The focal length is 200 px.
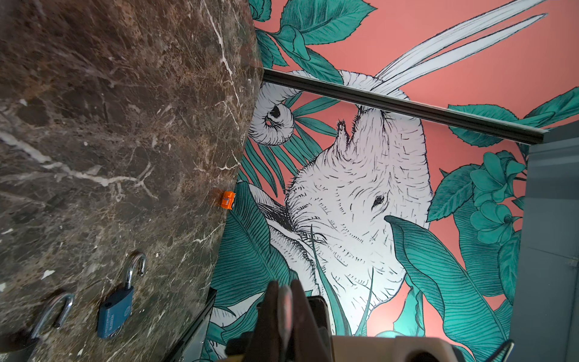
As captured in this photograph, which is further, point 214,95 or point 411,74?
point 411,74

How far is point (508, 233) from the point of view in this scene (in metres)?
0.660

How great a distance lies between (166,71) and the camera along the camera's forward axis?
0.795 ft

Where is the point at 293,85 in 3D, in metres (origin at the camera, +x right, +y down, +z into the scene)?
(0.035, -0.299, 0.728)

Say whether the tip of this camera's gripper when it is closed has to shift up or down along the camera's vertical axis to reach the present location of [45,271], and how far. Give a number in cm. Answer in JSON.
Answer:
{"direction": "down", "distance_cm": 2.2}

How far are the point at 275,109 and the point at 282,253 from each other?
0.480 meters

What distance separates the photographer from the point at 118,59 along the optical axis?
0.182m

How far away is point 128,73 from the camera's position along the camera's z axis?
0.639 feet

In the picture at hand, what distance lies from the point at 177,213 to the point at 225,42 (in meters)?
0.293

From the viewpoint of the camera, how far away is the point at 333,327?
2.177 feet

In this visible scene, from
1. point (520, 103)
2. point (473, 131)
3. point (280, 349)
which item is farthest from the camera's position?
point (473, 131)

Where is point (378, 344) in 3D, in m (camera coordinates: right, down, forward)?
(0.065, 0.108, 0.138)

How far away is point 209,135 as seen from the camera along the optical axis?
389 mm

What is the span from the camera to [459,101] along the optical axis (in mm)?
635

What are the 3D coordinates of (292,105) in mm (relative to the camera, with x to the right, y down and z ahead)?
(33, -237, 741)

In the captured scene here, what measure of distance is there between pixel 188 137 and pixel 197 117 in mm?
37

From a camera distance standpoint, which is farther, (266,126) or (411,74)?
(266,126)

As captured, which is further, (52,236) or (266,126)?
(266,126)

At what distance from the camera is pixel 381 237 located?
0.682 meters

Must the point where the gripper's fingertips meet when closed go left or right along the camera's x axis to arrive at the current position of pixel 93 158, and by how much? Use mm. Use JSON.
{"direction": "left", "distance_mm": 168}

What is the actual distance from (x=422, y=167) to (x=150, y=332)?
32.88 inches

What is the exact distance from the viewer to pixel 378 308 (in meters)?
0.661

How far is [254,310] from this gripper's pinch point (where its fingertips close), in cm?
70.6

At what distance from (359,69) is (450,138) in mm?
407

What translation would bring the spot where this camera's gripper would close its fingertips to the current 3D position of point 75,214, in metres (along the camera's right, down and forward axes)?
(-0.179, -0.019, 0.082)

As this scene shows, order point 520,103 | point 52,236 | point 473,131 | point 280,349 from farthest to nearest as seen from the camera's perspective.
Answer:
point 473,131 > point 520,103 > point 52,236 > point 280,349

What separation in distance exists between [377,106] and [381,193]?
28.6cm
